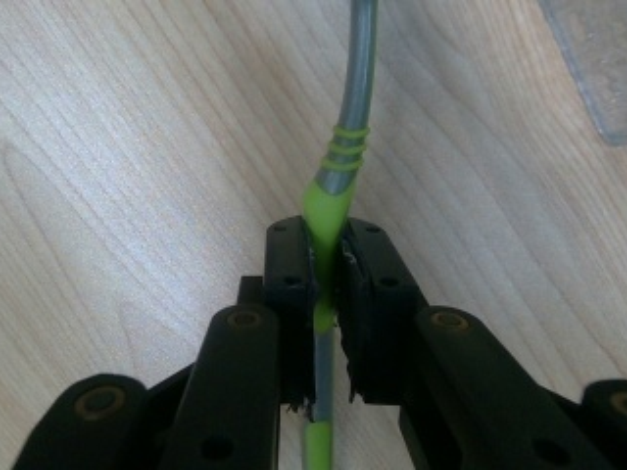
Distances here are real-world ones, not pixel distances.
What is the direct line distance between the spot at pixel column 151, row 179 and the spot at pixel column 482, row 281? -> It's about 11.0 centimeters.
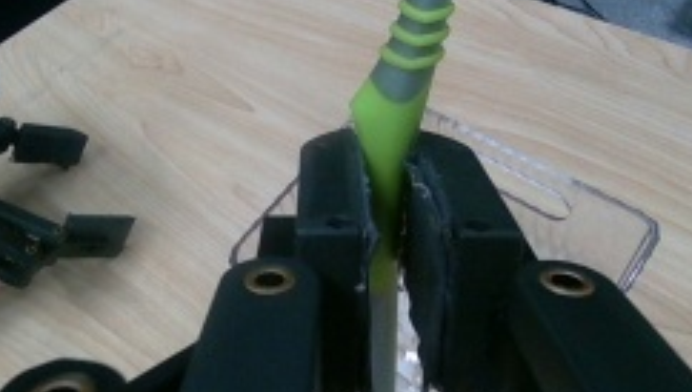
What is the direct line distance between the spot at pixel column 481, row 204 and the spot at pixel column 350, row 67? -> It's about 35.3 centimeters.
